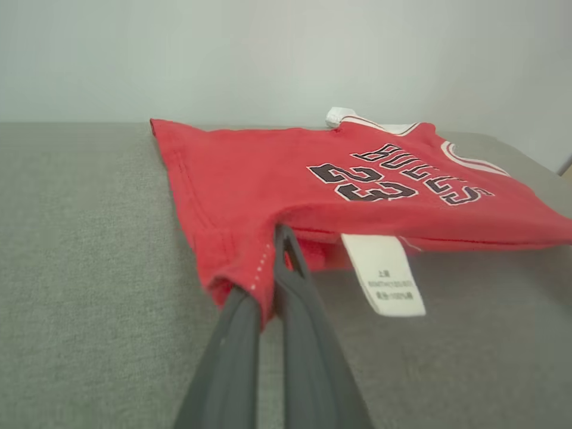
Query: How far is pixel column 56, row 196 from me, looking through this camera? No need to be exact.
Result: 216 millimeters
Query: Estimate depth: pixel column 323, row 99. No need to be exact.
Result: 603 millimeters
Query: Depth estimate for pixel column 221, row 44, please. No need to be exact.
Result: 471 millimeters
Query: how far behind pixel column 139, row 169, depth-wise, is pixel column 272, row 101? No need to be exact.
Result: 299 millimeters
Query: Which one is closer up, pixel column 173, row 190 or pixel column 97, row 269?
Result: Pixel column 97, row 269
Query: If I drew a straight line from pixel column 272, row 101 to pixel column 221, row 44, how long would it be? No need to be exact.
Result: 134 millimeters
